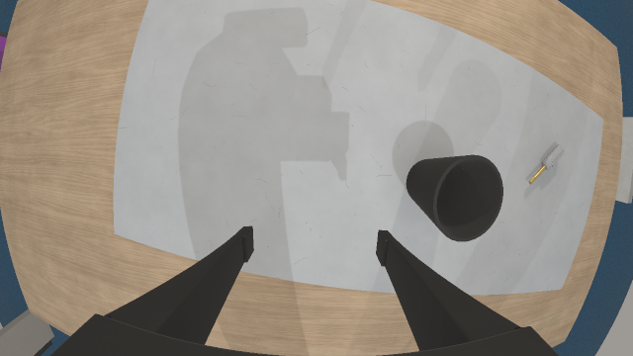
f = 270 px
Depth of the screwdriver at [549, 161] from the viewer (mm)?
248 millimeters

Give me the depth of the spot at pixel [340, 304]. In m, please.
0.279 meters

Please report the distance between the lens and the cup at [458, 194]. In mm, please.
234 millimeters

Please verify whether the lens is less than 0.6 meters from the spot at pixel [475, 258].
Yes

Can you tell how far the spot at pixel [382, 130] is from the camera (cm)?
25.1 centimeters

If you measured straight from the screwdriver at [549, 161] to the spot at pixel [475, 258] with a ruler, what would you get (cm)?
16.1 centimeters

